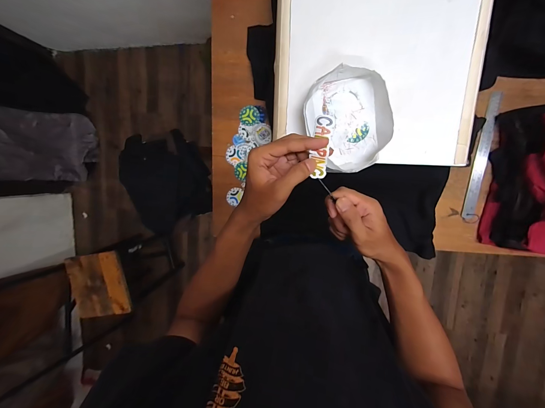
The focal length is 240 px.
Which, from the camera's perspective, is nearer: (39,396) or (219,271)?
(219,271)

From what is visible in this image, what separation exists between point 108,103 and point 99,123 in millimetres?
147

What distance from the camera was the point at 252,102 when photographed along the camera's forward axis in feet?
2.270

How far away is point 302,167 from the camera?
0.288 meters

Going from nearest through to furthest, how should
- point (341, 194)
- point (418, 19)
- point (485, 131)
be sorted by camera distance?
point (341, 194) < point (418, 19) < point (485, 131)

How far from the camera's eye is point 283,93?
51.9cm

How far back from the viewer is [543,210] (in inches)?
21.25

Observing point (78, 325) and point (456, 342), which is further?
point (78, 325)

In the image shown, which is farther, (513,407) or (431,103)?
(513,407)

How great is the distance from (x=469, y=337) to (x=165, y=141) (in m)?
2.037

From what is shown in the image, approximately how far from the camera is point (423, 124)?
1.630ft

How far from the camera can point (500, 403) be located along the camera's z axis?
153.0cm

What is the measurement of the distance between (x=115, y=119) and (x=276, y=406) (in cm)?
187.8

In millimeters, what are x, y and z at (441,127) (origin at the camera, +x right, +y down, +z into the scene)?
(345, -157, 494)

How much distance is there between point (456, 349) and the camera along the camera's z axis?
1.513 meters

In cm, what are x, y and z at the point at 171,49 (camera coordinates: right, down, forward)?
(-61.7, -94.5, 148.3)

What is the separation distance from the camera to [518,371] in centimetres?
150.7

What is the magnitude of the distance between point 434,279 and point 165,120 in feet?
6.394

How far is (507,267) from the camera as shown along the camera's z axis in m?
1.410

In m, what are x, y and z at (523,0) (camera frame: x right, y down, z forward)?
(0.508, -0.411, 0.489)

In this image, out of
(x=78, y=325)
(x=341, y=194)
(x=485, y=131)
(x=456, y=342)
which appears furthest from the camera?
(x=78, y=325)

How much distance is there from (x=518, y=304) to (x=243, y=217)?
1969 millimetres

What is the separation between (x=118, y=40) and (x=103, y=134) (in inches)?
23.75
